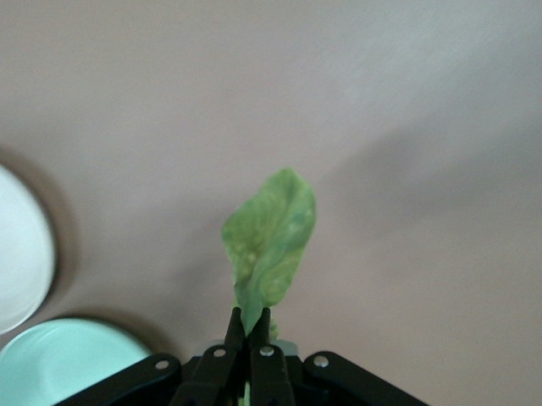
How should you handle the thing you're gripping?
Hold it with a light, gentle grip so it doesn't tear or crush.

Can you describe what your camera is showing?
A black gripper holds a green leaf above a plain pale surface, with a white round object and a mint-green one partly visible at the left.

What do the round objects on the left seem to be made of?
They look like smooth plastic or glazed ceramic, though it's hard to tell which.

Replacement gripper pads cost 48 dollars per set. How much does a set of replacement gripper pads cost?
48 dollars

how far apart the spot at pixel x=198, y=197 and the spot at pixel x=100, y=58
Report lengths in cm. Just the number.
15.7

